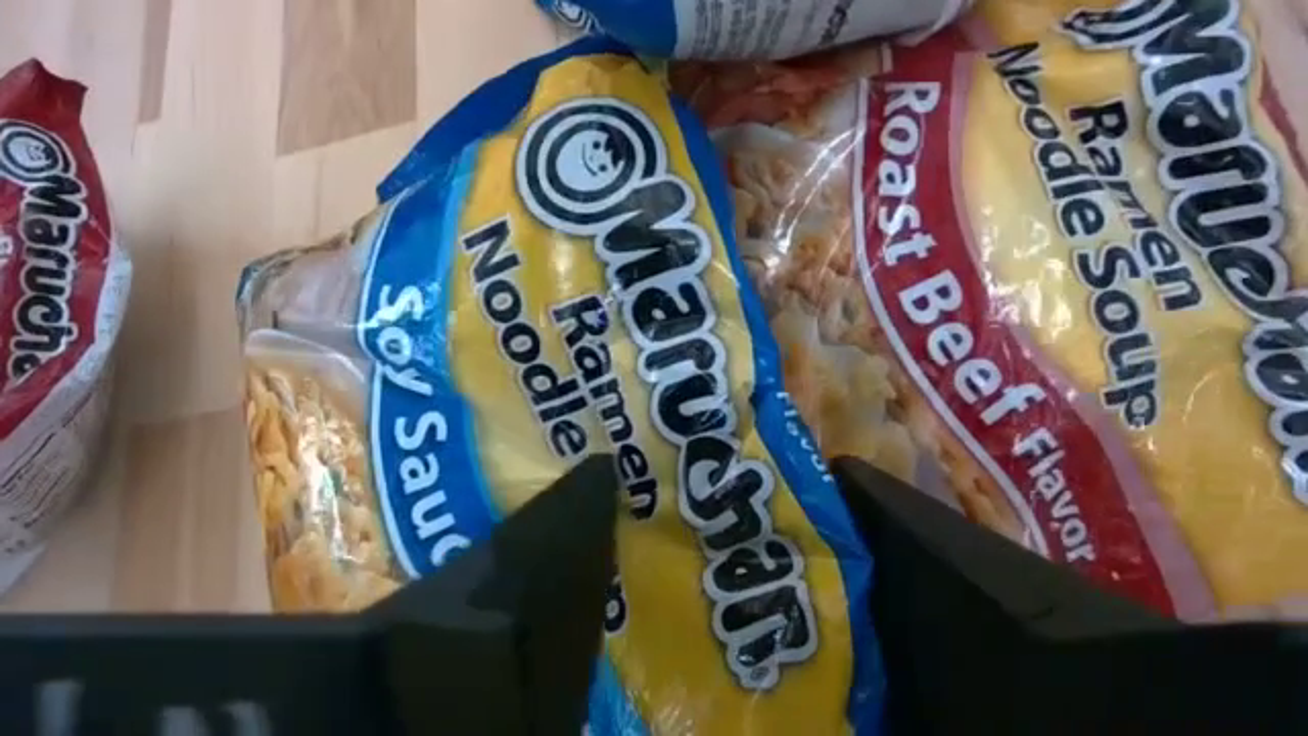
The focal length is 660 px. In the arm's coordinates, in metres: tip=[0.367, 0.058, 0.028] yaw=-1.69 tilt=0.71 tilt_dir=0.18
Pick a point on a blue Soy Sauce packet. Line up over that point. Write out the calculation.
Blue Soy Sauce packet: at (614, 348)
Spot straight below the gripper: (727, 485)
Error right in the image ≈ -0.012 m
Error up in the image ≈ 0.017 m
Image right, in the arm's axes = (cos(yaw), sin(yaw)) = (cos(-1.69), sin(-1.69)) = (-0.119, -0.993)
Image up, in the arm's axes = (-sin(yaw), cos(yaw)) = (0.993, -0.119)
Move = error right × image right + error up × image up = -0.012 × (-0.119, -0.993) + 0.017 × (0.993, -0.119) = (0.018, 0.010) m
New position = tip + move = (0.367, 0.058) + (0.018, 0.010) = (0.385, 0.068) m
Length of the move = √(0.018² + 0.010²) = 0.021 m
Already lined up (within 0.02 m)? 0.021 ≥ 0.02, so no
